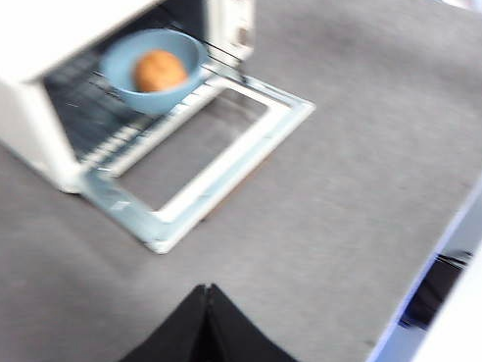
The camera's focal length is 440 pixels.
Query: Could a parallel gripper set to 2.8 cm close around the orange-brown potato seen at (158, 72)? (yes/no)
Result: no
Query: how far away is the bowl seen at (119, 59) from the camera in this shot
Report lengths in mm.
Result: around 560 mm
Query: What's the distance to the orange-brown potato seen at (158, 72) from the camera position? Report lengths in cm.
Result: around 55.7 cm
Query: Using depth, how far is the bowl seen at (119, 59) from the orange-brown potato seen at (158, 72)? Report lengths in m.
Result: around 0.052 m
